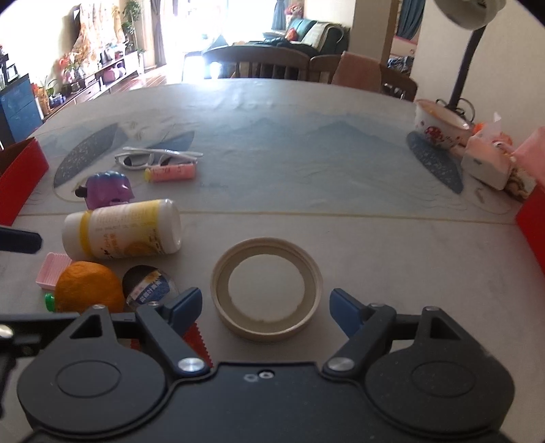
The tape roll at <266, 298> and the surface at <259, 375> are 11 cm apart.
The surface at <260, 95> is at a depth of 46 cm.
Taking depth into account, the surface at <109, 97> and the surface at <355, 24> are 187 cm apart.
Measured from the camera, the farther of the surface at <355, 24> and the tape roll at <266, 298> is the surface at <355, 24>.
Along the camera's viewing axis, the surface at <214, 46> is 193 cm out.
